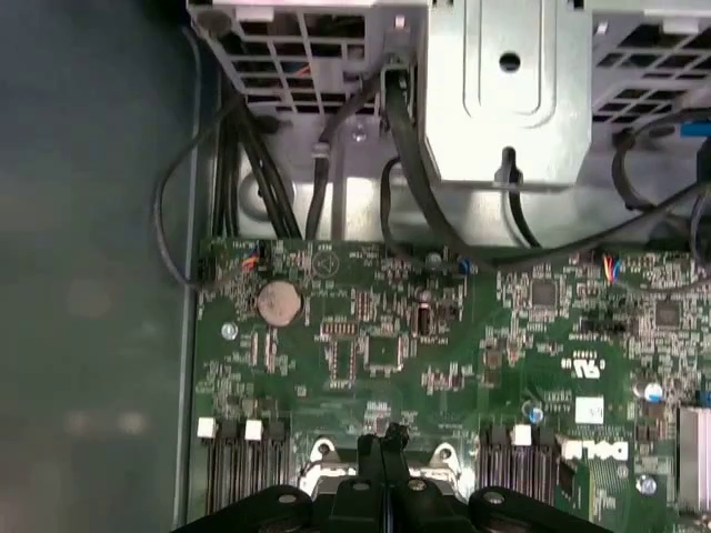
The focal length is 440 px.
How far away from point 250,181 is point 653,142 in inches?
8.17

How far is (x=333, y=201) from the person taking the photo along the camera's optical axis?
0.736 ft

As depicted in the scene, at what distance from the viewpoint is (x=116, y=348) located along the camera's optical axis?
14.6 centimetres

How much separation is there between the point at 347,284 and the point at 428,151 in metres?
0.092

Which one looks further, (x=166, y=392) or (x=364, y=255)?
(x=364, y=255)

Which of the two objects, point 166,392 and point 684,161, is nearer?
point 166,392

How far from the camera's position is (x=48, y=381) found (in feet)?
0.375

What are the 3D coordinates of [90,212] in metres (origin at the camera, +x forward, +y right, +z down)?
(0.130, -0.079, -0.018)

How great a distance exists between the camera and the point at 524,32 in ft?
0.419

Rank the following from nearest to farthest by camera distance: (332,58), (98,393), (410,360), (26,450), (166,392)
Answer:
(26,450)
(98,393)
(332,58)
(166,392)
(410,360)

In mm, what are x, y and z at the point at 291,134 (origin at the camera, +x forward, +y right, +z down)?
(228, -32, -71)

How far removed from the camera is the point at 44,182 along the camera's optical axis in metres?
0.111

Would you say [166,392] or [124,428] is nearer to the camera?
[124,428]

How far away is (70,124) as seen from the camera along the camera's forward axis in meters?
0.120

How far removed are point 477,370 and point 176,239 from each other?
5.82 inches

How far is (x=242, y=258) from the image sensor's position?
0.682 ft

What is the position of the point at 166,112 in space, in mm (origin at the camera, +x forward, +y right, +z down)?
(176, -76, -64)

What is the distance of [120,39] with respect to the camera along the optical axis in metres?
0.142

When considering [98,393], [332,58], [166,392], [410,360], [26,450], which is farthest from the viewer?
[410,360]

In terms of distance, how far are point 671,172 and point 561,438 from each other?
0.146 m

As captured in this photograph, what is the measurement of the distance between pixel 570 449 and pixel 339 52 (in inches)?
7.22

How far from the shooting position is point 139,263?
6.31 inches

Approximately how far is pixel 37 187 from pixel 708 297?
0.870ft
